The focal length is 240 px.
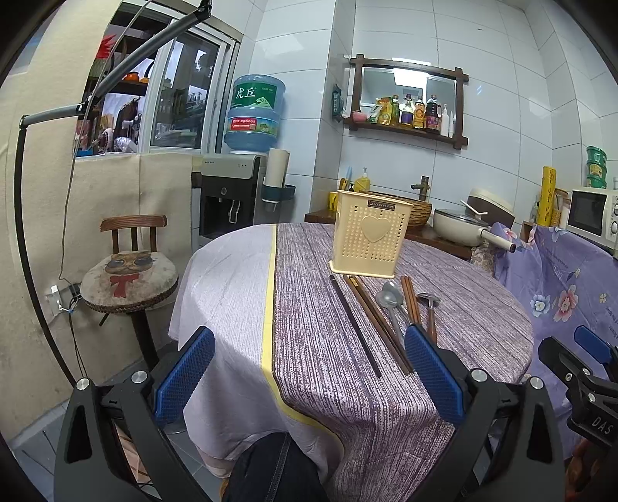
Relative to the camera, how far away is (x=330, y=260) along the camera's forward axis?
522 millimetres

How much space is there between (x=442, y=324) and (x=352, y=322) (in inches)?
5.75

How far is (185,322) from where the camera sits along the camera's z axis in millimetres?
307

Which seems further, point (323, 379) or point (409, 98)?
point (409, 98)

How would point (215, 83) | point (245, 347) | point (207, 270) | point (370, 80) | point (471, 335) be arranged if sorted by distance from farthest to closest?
point (370, 80)
point (215, 83)
point (207, 270)
point (471, 335)
point (245, 347)

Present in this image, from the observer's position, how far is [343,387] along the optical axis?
194 millimetres

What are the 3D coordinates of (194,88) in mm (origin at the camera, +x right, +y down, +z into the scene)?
(-591, -880, 875)

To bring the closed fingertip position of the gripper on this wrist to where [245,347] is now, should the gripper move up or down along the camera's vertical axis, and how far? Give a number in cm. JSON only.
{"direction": "down", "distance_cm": 5.8}

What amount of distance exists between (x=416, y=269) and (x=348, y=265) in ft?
0.63

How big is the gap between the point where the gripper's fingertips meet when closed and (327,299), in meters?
0.23

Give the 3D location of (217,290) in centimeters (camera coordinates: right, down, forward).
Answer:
(-13.8, 4.6, 33.2)

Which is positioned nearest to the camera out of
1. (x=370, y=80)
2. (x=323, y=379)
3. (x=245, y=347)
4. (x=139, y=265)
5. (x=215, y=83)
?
(x=323, y=379)

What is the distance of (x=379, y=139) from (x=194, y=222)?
1166 mm

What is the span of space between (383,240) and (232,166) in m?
0.77

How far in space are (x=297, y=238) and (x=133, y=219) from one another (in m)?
0.58

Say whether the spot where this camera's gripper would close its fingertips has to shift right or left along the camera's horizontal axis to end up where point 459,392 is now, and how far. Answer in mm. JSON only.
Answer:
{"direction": "right", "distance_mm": 51}

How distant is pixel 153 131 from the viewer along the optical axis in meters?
0.76

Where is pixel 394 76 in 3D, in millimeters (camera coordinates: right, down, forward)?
(541, -1165, 1101)

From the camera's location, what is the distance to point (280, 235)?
0.66 m

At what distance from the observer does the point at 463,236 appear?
0.85 meters

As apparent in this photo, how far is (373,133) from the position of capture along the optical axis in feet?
4.22

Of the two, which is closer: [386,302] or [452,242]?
[386,302]

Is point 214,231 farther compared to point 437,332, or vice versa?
point 214,231

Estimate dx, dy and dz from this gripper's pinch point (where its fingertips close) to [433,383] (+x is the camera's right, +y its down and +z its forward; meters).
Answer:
(0.051, 0.016, -0.053)

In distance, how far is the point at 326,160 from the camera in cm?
120.5

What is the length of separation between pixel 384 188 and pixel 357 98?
616 mm

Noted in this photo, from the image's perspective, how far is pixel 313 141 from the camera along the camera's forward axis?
3.463 feet
